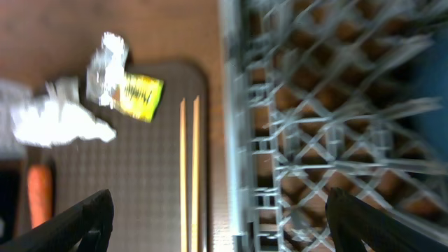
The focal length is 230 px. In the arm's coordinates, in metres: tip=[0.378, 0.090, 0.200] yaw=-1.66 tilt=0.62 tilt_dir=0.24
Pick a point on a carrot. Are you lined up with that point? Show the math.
Carrot: at (39, 176)
Going straight down, the gripper lands at: (258, 176)
Offset right in the image ≈ -0.323 m
Offset up in the image ≈ -0.005 m
Image right, in the arm's axes = (cos(yaw), sin(yaw)) = (cos(-1.66), sin(-1.66)) = (-0.089, -0.996)
Image up, in the arm's axes = (-sin(yaw), cos(yaw)) = (0.996, -0.089)
Move = offset right × image right + offset up × image up = -0.323 × (-0.089, -0.996) + (-0.005) × (0.996, -0.089) = (0.024, 0.322) m
Goal = tip + move = (0.378, 0.090) + (0.024, 0.322) = (0.402, 0.412) m
Length of the move = √(0.024² + 0.322²) = 0.323 m
Lined up (within 0.02 m)? 0.323 ≥ 0.02, so no
